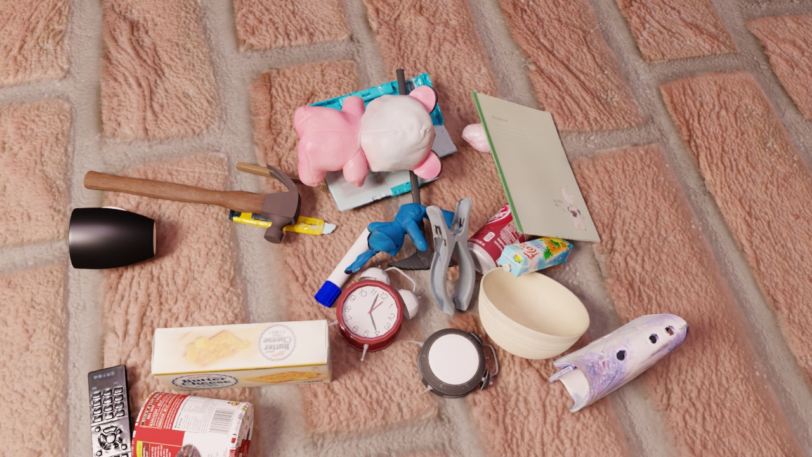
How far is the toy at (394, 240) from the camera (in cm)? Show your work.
Opposite edges: (344, 272), (453, 213)
Actual size ~ 17.3 cm
Size in the image = sqrt((453 - 344)**2 + (272 - 213)**2) = 124 px
Focal length ~ 580 px
Distance from the camera = focal length * actual size / size in the image = 580 * 17.3 / 124 = 80.9 cm
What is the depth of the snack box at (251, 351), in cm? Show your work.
Opposite edges: (150, 360), (330, 351)
Actual size ~ 22.8 cm
Size in the image = sqrt((330 - 150)**2 + (360 - 351)**2) = 180 px
Distance from the camera = focal length * actual size / size in the image = 580 * 22.8 / 180 = 73.5 cm
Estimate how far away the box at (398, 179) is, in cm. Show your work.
Opposite edges: (320, 185), (455, 145)
Actual size ~ 22.4 cm
Size in the image = sqrt((455 - 320)**2 + (185 - 145)**2) = 141 px
Distance from the camera = focal length * actual size / size in the image = 580 * 22.4 / 141 = 92.1 cm
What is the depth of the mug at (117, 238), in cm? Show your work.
Opposite edges: (68, 238), (155, 238)
Actual size ~ 12.3 cm
Size in the image = 155 - 68 = 87 px
Distance from the camera = focal length * actual size / size in the image = 580 * 12.3 / 87 = 82.0 cm
